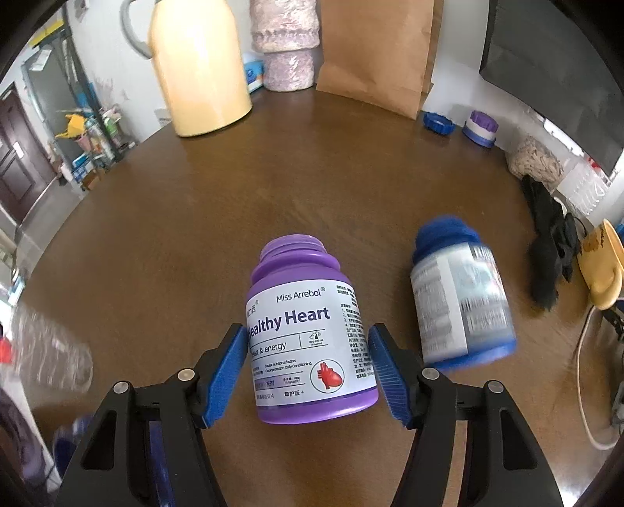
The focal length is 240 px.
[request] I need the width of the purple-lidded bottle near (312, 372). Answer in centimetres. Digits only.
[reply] 5
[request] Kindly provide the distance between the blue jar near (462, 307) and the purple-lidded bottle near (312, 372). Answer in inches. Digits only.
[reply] 3
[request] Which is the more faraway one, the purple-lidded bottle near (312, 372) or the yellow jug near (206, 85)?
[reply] yellow jug
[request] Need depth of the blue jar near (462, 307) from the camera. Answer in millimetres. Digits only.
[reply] 104
